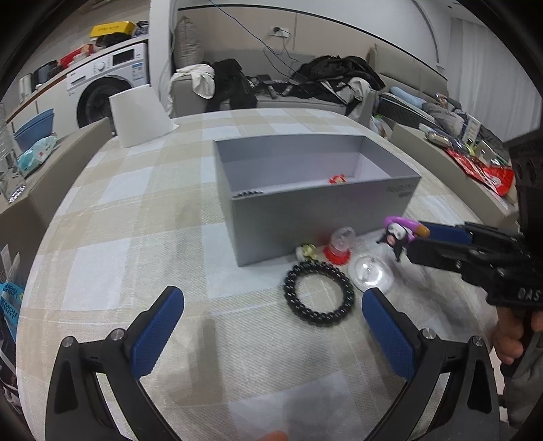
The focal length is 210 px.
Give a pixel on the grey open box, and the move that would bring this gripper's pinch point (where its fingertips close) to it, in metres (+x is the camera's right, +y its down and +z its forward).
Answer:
(305, 210), offset (0.023, -0.049, 0.008)

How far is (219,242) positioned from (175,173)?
0.476 feet

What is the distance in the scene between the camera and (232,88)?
1.015 meters

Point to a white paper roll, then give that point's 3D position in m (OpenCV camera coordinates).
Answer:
(139, 115), at (-0.256, -0.227, 0.300)

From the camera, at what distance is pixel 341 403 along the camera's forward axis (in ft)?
0.291

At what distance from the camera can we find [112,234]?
170 millimetres

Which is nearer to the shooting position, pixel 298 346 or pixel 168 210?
pixel 298 346

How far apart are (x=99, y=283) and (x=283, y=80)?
4.881 ft

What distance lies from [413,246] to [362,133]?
42.4cm

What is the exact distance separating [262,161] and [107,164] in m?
0.306

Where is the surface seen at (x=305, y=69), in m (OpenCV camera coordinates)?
(0.263, -1.250, 1.235)

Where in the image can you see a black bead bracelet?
(319, 294)

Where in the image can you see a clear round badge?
[370,272]

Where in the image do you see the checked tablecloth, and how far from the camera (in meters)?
(136, 237), 0.170 meters

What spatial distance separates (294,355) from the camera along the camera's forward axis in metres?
0.113

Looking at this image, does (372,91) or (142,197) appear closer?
(142,197)

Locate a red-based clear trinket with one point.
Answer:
(339, 246)

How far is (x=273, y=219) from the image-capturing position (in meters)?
0.134

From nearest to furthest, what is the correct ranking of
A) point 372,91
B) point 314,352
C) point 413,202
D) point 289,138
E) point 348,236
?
point 314,352, point 348,236, point 289,138, point 413,202, point 372,91

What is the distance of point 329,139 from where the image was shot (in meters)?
0.212

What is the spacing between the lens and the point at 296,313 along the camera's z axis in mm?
132

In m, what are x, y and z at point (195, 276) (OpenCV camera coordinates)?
(-0.058, 0.034, 0.149)

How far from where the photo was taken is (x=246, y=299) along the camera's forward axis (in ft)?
0.457
